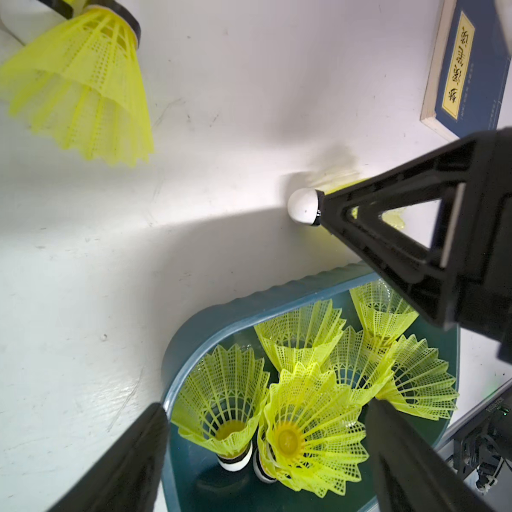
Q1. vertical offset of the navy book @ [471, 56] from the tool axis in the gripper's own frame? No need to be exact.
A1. up by 5 inches

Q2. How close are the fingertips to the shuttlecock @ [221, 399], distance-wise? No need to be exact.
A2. around 4 inches

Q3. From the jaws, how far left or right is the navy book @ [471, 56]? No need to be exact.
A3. right by 8 inches

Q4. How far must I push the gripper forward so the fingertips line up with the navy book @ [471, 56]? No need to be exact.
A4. around 11 inches

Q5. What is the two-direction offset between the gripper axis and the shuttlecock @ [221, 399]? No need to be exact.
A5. left by 1 inch and down by 3 inches

